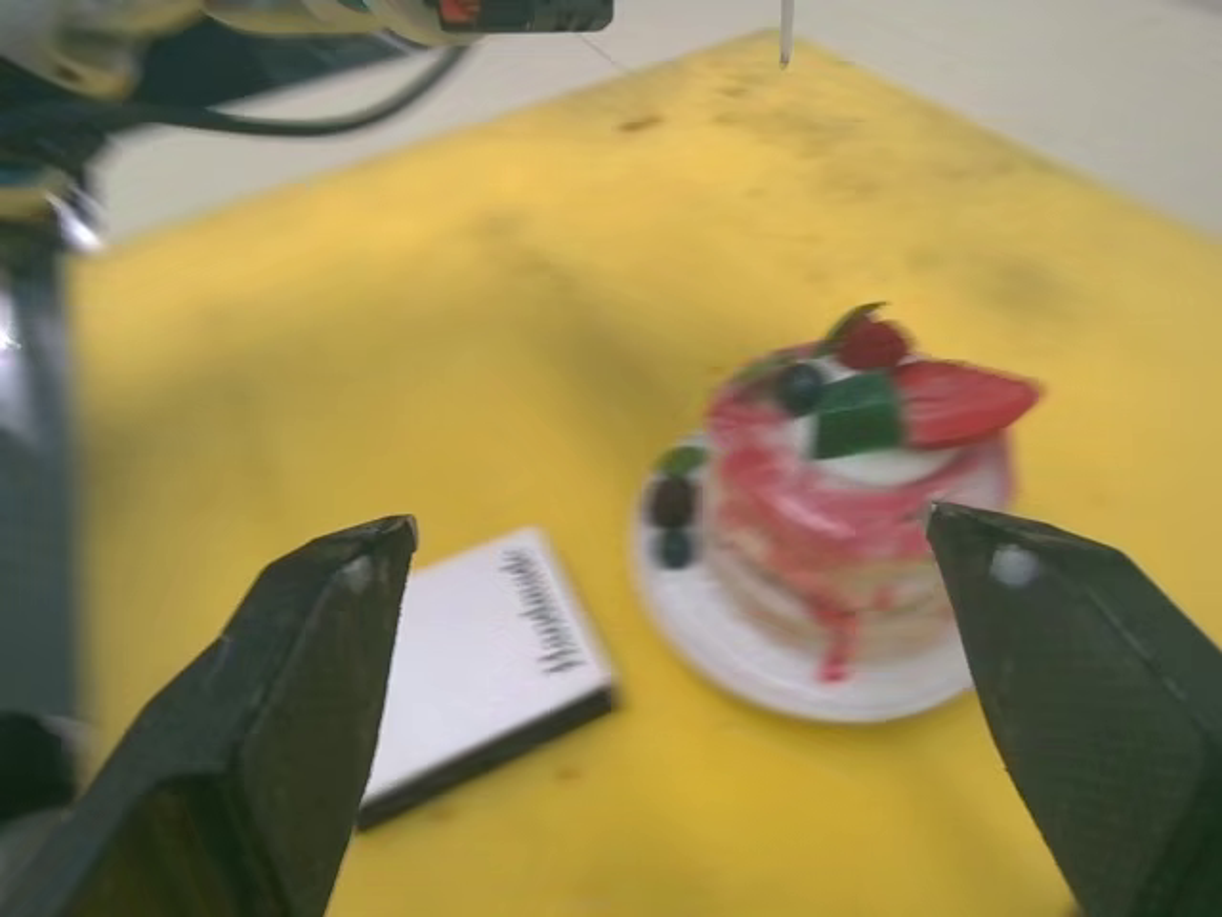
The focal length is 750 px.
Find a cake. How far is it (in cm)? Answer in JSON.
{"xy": [846, 430], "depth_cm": 18.2}
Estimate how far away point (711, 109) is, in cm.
47.5
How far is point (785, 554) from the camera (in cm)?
19.2
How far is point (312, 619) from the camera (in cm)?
6.9
